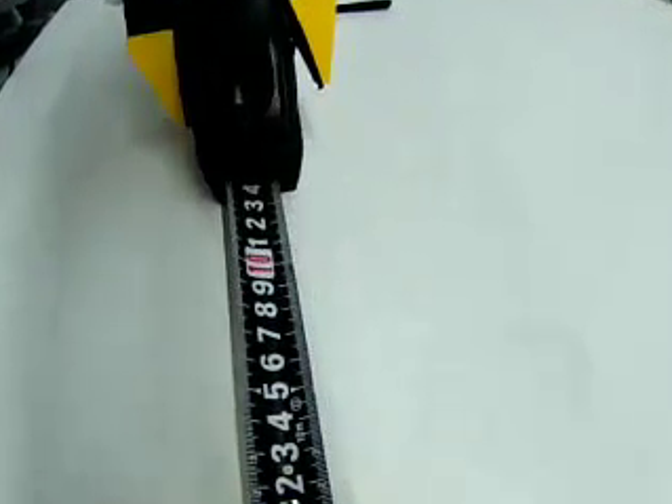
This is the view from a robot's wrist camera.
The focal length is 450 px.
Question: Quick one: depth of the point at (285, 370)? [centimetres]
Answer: 13.2cm

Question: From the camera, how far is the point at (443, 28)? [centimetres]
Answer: 30.8cm

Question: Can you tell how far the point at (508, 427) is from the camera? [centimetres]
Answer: 13.4cm

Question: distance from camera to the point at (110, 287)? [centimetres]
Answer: 16.6cm

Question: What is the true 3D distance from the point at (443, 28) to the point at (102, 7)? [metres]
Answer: 0.347m

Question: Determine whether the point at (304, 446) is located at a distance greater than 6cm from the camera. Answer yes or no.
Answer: Yes

